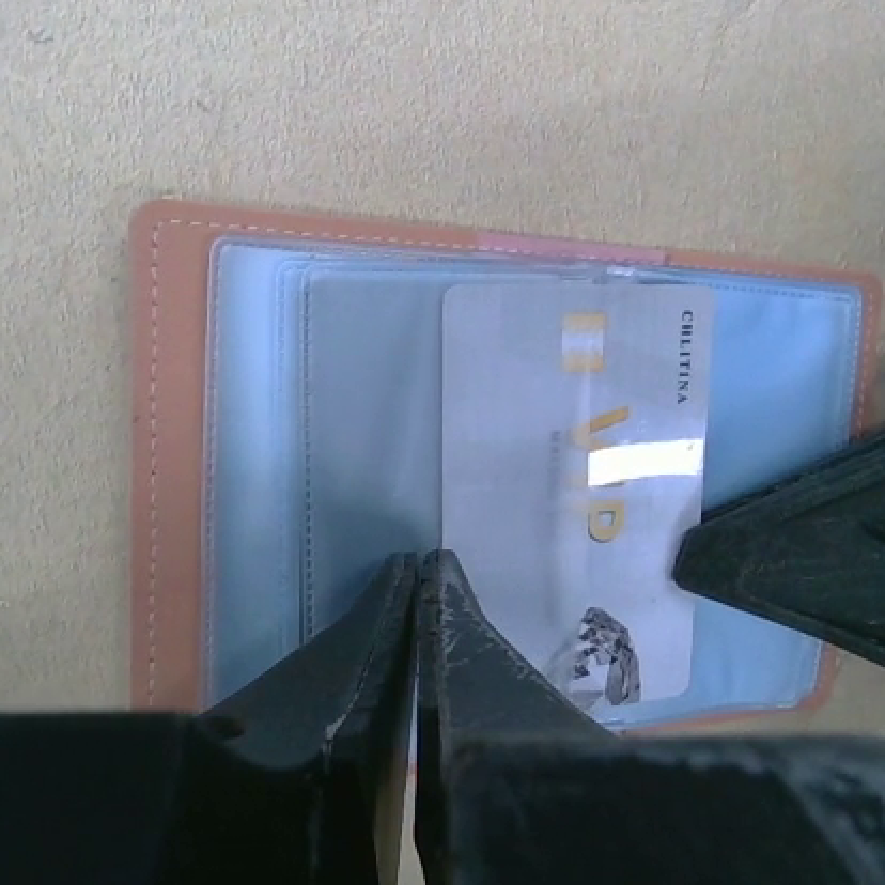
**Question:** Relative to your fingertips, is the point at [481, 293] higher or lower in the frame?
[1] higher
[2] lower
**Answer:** 1

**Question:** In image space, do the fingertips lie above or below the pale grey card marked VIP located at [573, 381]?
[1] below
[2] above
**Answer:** 1

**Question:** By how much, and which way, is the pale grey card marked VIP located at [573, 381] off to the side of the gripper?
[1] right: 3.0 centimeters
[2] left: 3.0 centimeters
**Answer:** 1

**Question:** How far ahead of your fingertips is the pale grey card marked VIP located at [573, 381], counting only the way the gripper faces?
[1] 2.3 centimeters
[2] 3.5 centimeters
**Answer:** 2

